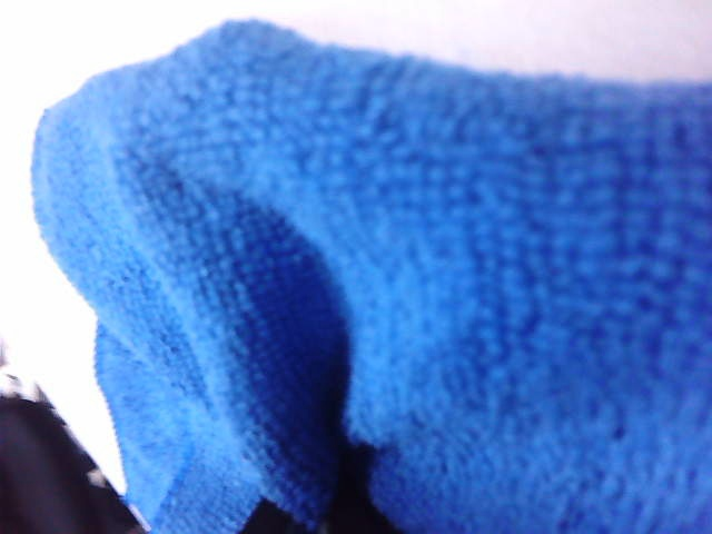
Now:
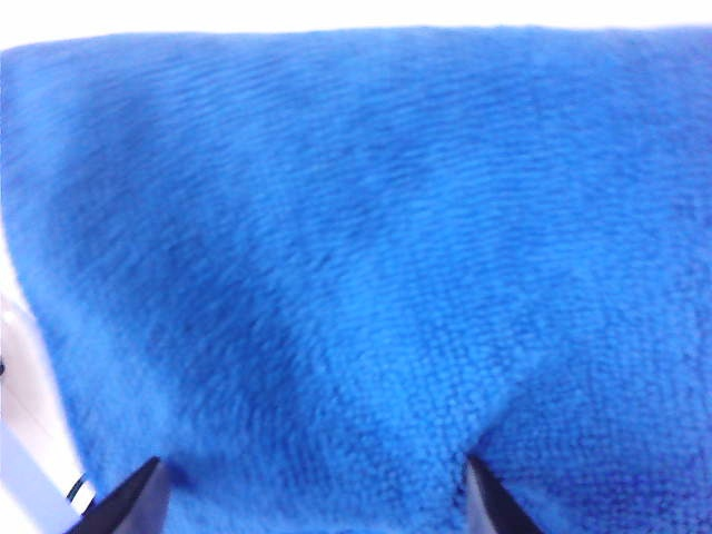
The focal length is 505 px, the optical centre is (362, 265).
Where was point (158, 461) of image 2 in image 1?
on the gripper
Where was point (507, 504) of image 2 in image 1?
on the gripper
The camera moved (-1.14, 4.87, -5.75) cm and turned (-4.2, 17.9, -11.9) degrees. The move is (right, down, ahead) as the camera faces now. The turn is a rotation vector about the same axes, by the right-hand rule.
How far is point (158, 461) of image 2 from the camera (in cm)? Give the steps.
Match in image 1: it moves with the camera, so can't triangulate
Depth by eye: about 9.1 cm
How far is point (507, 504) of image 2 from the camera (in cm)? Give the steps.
Match in image 1: it moves with the camera, so can't triangulate
Depth by eye: about 8.3 cm
